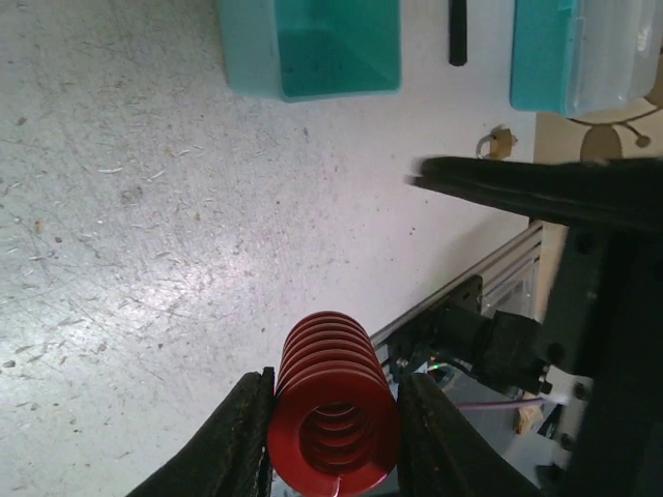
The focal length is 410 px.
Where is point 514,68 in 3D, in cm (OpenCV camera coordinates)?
(22.7, -23.8, 51.6)

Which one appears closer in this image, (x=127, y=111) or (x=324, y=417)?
(x=324, y=417)

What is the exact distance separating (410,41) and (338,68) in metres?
0.125

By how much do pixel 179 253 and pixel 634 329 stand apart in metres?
0.262

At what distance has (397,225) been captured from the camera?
1.440 feet

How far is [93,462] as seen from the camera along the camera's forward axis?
278 mm

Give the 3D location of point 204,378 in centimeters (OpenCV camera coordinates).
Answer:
(-10.7, 10.0, 32.2)

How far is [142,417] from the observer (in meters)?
0.294

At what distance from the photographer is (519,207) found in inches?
4.84

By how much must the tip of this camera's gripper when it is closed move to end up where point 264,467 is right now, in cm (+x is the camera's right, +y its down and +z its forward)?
(-1.6, 1.0, -1.3)

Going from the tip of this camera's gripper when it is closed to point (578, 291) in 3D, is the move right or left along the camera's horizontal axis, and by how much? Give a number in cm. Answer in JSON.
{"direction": "right", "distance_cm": 6.9}

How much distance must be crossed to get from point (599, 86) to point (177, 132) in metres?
0.475

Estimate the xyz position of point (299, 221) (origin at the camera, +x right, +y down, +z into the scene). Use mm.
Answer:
(-33, -28, 349)

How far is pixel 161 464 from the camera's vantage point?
1.030ft

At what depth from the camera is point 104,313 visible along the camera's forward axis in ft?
0.853

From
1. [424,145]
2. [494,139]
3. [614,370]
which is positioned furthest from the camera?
[494,139]

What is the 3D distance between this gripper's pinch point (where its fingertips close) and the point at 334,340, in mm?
14

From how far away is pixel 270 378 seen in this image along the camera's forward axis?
0.284 ft

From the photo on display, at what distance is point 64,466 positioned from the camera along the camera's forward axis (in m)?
0.266

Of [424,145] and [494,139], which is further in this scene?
[494,139]

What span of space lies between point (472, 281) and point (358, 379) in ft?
1.628

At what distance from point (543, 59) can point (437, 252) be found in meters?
0.264

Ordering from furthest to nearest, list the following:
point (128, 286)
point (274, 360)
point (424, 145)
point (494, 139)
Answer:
point (494, 139) → point (424, 145) → point (274, 360) → point (128, 286)

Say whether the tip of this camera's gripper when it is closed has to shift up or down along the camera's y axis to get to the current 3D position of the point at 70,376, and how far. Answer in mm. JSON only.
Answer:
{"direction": "down", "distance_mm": 45}

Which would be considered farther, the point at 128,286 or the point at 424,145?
the point at 424,145

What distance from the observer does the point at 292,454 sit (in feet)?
0.278

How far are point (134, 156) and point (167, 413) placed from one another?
19.2cm
